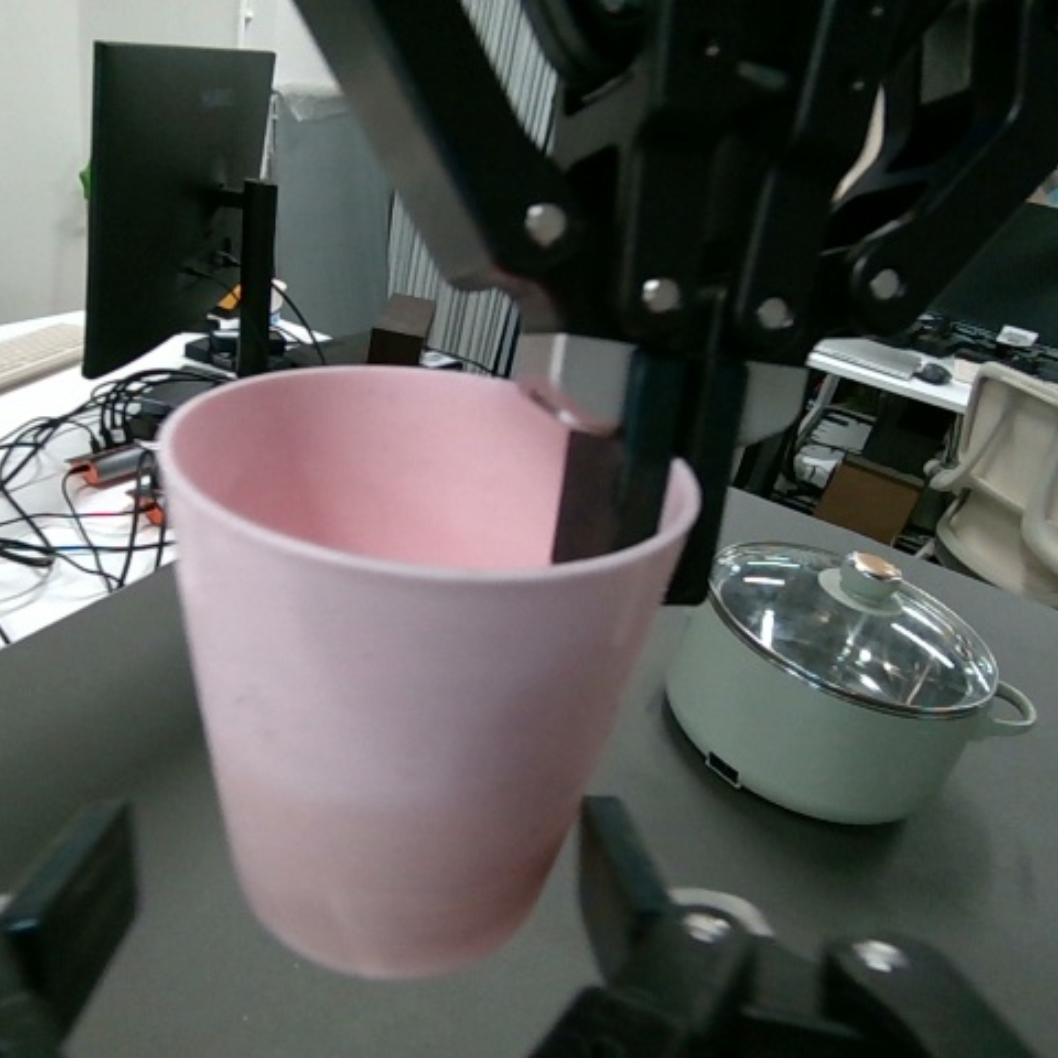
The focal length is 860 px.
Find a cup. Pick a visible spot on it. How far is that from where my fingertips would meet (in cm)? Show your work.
Where the fingertips would meet: pixel (359, 861), depth ≈ 16.4 cm
Cup: pixel (408, 704), depth ≈ 11.4 cm
Ahead = object depth − fingertip depth = 11.4 − 16.4 = -5.0 cm
Right of the fingertips ≈ 1.0 cm
Down from the fingertips ≈ -4.0 cm
Distance = √(ahead² + right² + down²) = √((-5.0)² + 1.0² + (-4.0)²) = 6.5 cm
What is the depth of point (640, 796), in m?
0.695
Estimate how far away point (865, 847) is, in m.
0.688
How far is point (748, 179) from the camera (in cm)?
13.1
